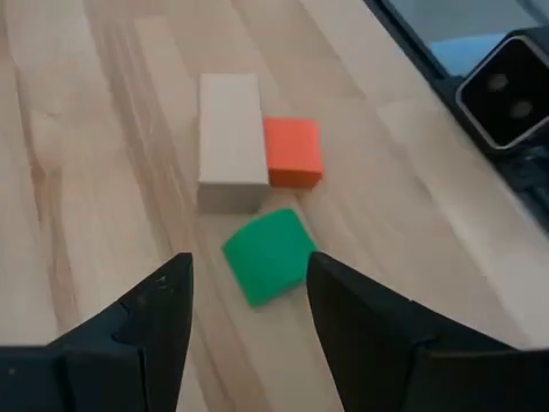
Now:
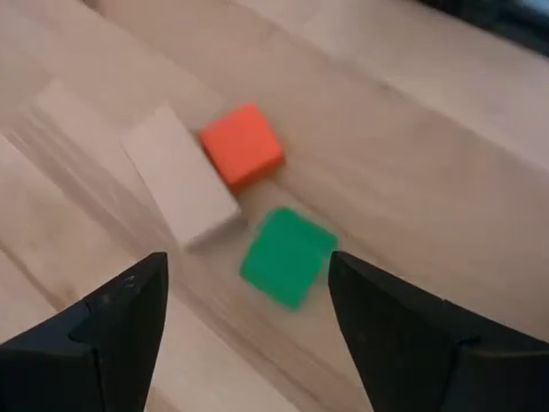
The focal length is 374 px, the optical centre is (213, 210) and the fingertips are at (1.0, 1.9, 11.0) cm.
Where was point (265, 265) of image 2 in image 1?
[249, 248]
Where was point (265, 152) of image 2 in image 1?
[308, 164]
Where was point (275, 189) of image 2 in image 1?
[294, 202]
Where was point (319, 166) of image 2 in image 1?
[337, 204]
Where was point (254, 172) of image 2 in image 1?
[292, 172]
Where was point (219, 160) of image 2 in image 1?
[270, 146]
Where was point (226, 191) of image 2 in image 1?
[267, 163]
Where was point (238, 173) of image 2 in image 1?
[279, 165]
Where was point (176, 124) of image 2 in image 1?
[255, 94]
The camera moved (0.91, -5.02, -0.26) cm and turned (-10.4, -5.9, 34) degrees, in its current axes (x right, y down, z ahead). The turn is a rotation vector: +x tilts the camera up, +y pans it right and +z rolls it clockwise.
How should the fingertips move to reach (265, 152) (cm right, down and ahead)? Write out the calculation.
In image 1: (308, 164)
Lens distortion: small
With the camera's turn undone = (308, 164) rotated by (10.4, 5.9, -34) degrees = (288, 33)
Disparity in y = 33 − 152 = -119 px
Pixels from centre = 33 − 210 = -177 px
Depth = (focal length × move down − pixels from centre × move ahead) ÷ disparity = (374 × (-5.02) − (-177) × (-0.26)) ÷ (-119) = (-1877.48 − 46.02) ÷ (-119) = -1923.5 ÷ (-119) = 16.2 cm
Right of the camera = (x − centre x) × depth ÷ focal length = (265 − 213) × 16.2 ÷ 374 = 2.3 cm
Down from the camera = (y − centre y) × depth ÷ focal length = (152 − 210) × 16.2 ÷ 374 = -2.5 cm
Offset = (right, down, depth) − fingertips = (2.3, -2.5, 16.2) − (1.0, 1.9, 11.0) = (1.3, -4.4, 5.2) cm
If I closed now, would that point be between the fingertips? no
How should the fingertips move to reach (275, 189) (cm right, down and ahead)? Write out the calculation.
In image 1: (294, 202)
Lens distortion: small
With the camera's turn undone = (294, 202) rotated by (10.4, 5.9, -34) degrees = (297, 77)
Disparity in y = 77 − 189 = -112 px
Pixels from centre = 77 − 210 = -133 px
Depth = (focal length × move down − pixels from centre × move ahead) ÷ disparity = (374 × (-5.02) − (-133) × (-0.26)) ÷ (-112) = (-1877.48 − 34.58) ÷ (-112) = -1912.06 ÷ (-112) = 17.1 cm
Right of the camera = (x − centre x) × depth ÷ focal length = (275 − 213) × 17.1 ÷ 374 = 2.8 cm
Down from the camera = (y − centre y) × depth ÷ focal length = (189 − 210) × 17.1 ÷ 374 = -1.0 cm
Offset = (right, down, depth) − fingertips = (2.8, -1.0, 17.1) − (1.0, 1.9, 11.0) = (1.8, -2.9, 6.1) cm
If I closed now, would that point be between the fingertips? no
